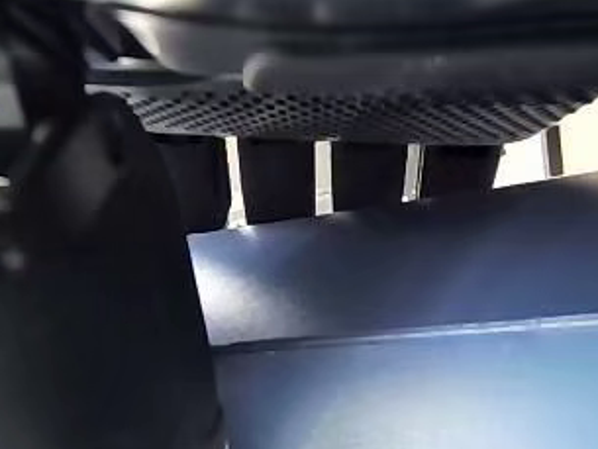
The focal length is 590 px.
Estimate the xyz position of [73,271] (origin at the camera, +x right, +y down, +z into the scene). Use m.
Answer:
(-0.019, 0.004, 0.051)

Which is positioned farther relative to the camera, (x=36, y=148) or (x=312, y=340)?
(x=312, y=340)

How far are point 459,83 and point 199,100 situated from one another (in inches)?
1.26

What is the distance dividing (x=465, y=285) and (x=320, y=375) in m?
0.021

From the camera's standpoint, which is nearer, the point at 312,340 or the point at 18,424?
the point at 18,424

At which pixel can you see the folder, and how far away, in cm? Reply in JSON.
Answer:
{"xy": [595, 448], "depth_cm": 6.3}

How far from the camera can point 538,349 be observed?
0.062 metres

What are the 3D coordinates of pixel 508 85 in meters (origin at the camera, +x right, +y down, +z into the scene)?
(0.021, -0.014, 0.060)

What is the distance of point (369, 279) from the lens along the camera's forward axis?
0.078 meters

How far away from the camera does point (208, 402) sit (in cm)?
6.8

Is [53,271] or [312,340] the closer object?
[53,271]

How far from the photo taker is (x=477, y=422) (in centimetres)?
6.8

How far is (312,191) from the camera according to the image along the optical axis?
11.6cm

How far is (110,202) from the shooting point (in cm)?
5.4

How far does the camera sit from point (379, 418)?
72 mm

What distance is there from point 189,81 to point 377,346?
0.036 metres

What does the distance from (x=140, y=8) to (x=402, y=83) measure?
0.080ft

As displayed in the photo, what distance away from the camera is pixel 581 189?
0.082 metres
